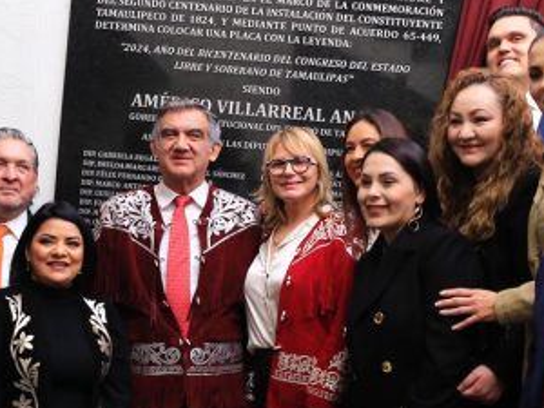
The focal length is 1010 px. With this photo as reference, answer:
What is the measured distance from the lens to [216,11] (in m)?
3.57

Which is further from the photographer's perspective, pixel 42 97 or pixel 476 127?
pixel 42 97

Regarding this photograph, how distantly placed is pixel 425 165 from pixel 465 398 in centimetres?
62

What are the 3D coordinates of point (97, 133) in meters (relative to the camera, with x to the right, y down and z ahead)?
(-0.62, -0.25, 3.55)

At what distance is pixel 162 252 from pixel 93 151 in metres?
0.66

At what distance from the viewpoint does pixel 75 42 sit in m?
3.57

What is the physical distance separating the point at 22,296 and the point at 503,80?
1455 mm

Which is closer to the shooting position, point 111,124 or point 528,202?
point 528,202

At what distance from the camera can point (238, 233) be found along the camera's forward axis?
3.08 meters

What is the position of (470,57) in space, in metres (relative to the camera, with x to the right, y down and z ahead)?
(0.68, -0.50, 3.53)

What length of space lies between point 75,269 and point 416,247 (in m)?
0.97

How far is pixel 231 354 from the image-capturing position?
9.87 ft

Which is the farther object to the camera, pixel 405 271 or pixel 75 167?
pixel 75 167

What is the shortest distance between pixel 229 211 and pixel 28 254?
0.63 m

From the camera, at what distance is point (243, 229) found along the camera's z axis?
3090mm

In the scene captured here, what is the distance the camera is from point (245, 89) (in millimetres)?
3551

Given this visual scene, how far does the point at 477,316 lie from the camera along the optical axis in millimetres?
2493

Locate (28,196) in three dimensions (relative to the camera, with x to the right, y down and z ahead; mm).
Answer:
(-767, -23, 3145)

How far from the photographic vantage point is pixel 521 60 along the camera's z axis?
10.3ft

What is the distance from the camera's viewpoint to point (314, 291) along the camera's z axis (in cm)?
288

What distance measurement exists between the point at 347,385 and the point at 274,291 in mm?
364
